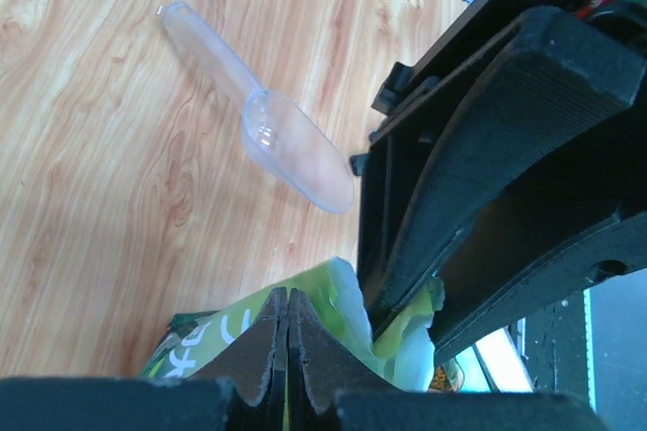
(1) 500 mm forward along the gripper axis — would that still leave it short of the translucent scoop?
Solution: no
